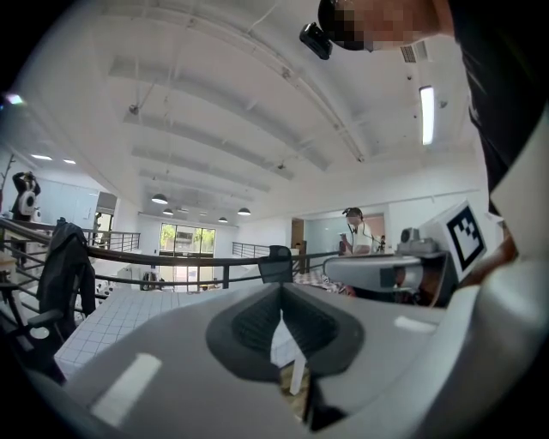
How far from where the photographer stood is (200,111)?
77.55 inches

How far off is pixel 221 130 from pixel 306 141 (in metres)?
2.027

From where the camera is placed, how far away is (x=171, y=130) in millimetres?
2144

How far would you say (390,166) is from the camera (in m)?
2.466

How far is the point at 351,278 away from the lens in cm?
10.8

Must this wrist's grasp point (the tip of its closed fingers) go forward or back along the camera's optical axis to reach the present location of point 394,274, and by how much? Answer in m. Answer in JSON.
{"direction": "back", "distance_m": 0.023}

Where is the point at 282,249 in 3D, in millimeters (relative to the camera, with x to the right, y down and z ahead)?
(51, 365, 1490)

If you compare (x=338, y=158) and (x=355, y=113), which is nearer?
(x=355, y=113)

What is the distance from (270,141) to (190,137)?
78.66 inches

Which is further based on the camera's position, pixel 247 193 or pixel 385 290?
pixel 247 193

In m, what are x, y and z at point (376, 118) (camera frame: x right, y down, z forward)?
(1.850, -1.901, 1.724)

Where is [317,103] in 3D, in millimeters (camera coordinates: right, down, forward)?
(633, -1860, 1618)

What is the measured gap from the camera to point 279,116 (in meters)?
2.163

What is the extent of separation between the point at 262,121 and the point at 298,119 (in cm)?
73.2

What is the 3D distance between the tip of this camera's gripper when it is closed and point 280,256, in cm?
139.9

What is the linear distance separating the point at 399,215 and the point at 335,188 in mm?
1786

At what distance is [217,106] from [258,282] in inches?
122.96

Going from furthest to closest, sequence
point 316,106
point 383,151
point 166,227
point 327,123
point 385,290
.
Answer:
point 166,227, point 383,151, point 327,123, point 316,106, point 385,290

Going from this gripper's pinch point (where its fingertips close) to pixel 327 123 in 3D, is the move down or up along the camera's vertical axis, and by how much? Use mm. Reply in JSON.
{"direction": "up", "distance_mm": 1871}

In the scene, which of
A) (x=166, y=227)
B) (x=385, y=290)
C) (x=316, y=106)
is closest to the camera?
(x=385, y=290)

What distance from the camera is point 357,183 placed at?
9.972ft

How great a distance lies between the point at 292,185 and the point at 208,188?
10.813ft

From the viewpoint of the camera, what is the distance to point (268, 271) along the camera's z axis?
1.300m

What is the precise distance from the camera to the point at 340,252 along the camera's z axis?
3.036 meters

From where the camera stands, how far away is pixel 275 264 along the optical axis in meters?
1.394

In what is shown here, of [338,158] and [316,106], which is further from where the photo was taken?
[338,158]

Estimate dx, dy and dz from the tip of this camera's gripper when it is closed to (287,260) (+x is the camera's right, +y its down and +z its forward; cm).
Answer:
(10.7, 44.7, 140.7)
